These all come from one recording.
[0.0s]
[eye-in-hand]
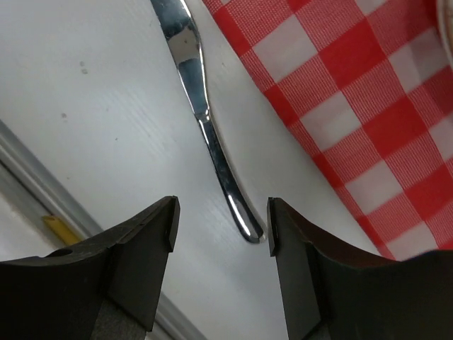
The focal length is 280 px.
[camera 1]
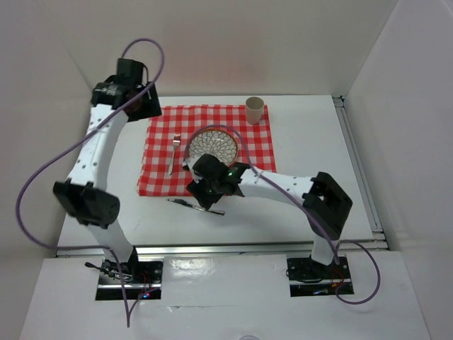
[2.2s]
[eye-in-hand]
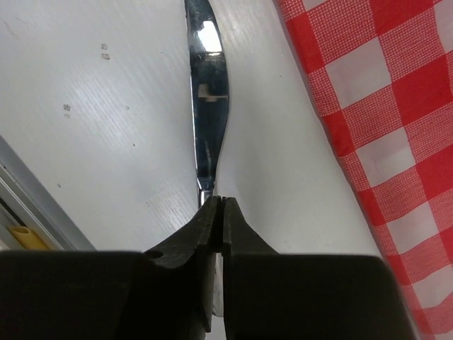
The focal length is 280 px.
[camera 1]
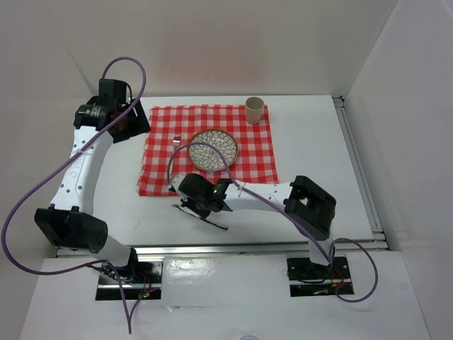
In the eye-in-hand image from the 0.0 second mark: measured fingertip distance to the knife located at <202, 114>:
7.8cm.
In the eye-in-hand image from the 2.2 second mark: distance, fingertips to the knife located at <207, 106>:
5.8cm.
